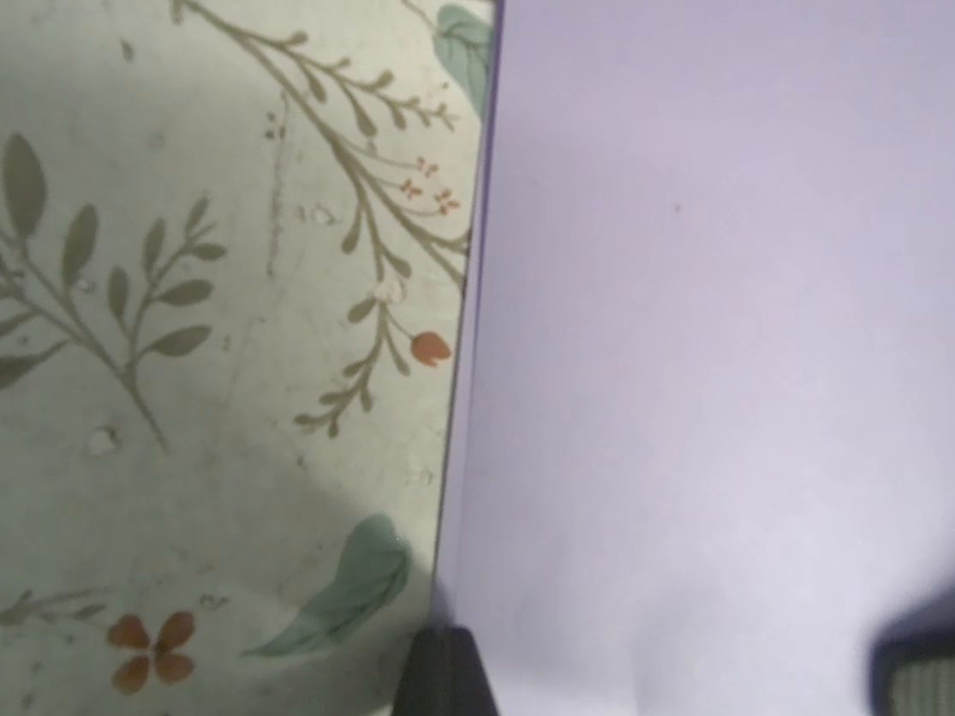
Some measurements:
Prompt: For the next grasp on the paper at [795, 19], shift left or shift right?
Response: right

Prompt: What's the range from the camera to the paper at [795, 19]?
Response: 92 millimeters

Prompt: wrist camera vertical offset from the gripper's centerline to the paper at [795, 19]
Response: up: 88 millimeters

